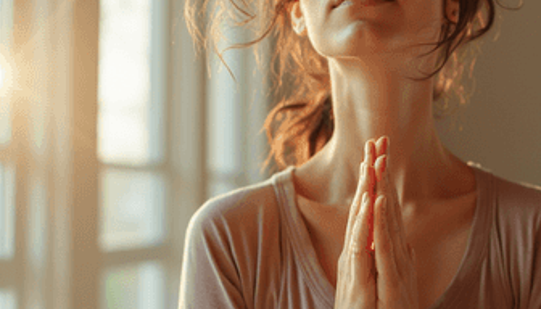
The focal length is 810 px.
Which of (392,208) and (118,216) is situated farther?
(118,216)

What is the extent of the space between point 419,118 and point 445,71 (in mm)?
240

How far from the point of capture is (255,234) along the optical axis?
3.14 ft

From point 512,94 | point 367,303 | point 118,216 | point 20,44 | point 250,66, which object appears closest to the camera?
point 367,303

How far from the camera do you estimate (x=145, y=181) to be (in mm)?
3413

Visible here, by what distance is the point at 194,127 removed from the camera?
3.58 m

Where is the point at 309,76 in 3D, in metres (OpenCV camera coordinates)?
(0.06, -0.12, 1.21)

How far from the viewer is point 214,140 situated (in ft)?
14.0

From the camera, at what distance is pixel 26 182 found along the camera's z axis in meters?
2.50

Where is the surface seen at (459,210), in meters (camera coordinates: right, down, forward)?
(0.23, 0.07, 0.97)

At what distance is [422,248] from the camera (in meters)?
0.95

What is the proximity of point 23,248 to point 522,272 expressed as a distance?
6.22ft

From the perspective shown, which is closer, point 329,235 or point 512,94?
point 329,235

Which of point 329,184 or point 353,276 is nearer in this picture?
point 353,276

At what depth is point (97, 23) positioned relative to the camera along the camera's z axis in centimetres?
266

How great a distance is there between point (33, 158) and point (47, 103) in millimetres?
167

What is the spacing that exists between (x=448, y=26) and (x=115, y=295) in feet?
8.12

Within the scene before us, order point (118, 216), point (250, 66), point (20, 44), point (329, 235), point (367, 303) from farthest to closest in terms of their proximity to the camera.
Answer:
point (250, 66) > point (118, 216) > point (20, 44) > point (329, 235) > point (367, 303)

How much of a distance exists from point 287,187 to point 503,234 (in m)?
0.26

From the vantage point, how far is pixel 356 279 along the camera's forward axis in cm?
82

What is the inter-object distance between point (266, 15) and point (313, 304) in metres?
0.45

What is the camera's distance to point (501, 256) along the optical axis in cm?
91

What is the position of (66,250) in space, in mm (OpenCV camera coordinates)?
(-591, 283, 2491)
